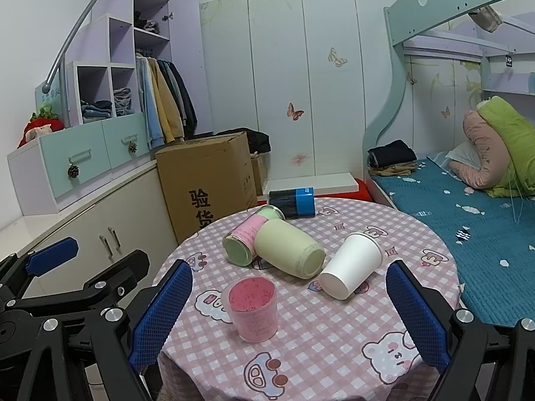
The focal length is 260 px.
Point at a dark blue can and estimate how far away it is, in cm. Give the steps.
Position in the image: (292, 203)
Opposite edges: (290, 189), (293, 219)
Apparent size = sqrt((293 - 290)**2 + (219 - 189)**2) = 30 px
Physical size ~ 7.1 cm
Depth = focal length * physical size / apparent size = 260 * 7.1 / 30 = 61.5 cm
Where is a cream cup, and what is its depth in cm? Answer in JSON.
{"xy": [290, 248], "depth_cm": 39.0}
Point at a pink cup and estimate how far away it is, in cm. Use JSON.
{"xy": [253, 310], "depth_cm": 26.4}
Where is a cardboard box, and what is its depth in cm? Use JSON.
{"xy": [209, 184], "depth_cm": 123.6}
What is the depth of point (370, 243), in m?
0.366
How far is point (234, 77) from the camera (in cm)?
171.1
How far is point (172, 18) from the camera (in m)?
1.454
